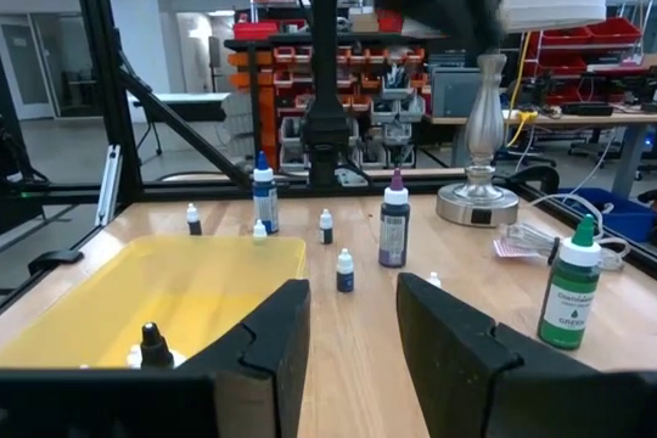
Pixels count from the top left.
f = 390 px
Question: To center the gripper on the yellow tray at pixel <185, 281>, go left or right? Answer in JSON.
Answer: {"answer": "left"}

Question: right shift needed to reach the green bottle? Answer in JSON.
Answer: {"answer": true}

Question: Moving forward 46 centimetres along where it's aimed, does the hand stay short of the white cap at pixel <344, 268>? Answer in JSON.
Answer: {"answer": false}

